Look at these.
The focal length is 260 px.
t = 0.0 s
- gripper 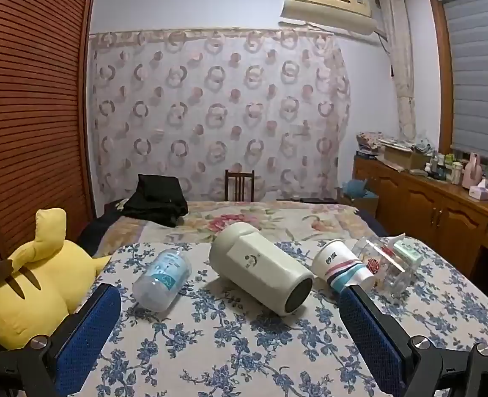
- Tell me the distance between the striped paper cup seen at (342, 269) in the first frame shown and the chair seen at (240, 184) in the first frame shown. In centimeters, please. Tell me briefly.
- Best guess: 193 cm.
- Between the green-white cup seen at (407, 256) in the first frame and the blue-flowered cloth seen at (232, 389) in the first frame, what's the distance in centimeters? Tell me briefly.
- 35 cm or so.
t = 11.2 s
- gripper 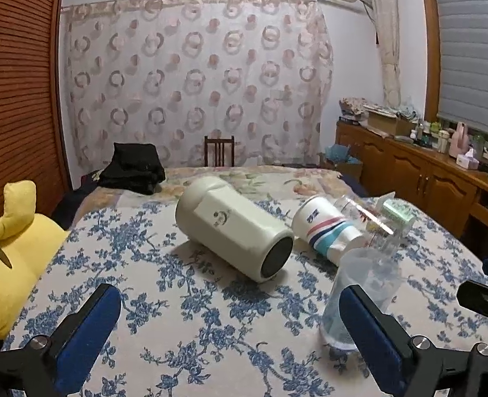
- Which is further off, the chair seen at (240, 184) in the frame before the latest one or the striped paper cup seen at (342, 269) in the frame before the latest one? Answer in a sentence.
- I'd go with the chair.
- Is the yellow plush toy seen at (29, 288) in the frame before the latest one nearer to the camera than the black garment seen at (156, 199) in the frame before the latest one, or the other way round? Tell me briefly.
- Going with the yellow plush toy.
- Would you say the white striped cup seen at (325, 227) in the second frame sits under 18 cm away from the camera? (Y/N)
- N
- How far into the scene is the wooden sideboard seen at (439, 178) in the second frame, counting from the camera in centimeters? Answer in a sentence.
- The camera is 114 cm from the wooden sideboard seen at (439, 178) in the second frame.
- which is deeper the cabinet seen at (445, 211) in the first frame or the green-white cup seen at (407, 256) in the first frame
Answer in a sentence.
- The cabinet is the more distant one.
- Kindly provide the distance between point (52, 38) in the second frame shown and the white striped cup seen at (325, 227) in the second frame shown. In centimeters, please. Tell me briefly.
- Roughly 139 cm in a straight line.
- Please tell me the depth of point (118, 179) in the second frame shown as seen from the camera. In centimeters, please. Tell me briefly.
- Somewhere near 115 cm.
